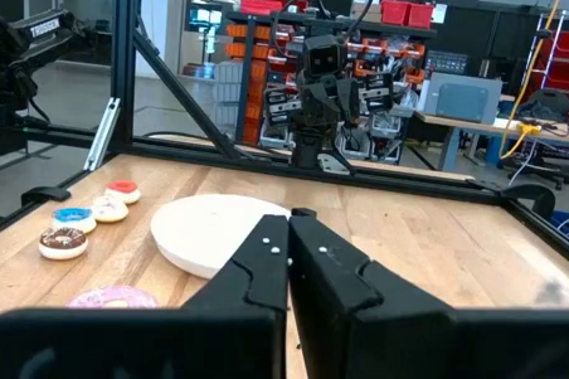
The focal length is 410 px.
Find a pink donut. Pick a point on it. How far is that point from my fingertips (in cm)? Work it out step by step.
Where the fingertips would meet: pixel (286, 224), depth ≈ 10.9 cm
Pink donut: pixel (102, 296), depth ≈ 33.6 cm
Forward = object depth - fingertip depth = 33.6 - 10.9 = 22.7 cm
Right of the fingertips ≈ -13.0 cm
Down from the fingertips ≈ 9.9 cm
Straight-line distance = √(forward² + right² + down²) = √(22.7² + (-13.0)² + 9.9²) = 28.0 cm
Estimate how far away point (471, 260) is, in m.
0.527
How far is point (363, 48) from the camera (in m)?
2.308
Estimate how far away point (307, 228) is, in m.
0.092
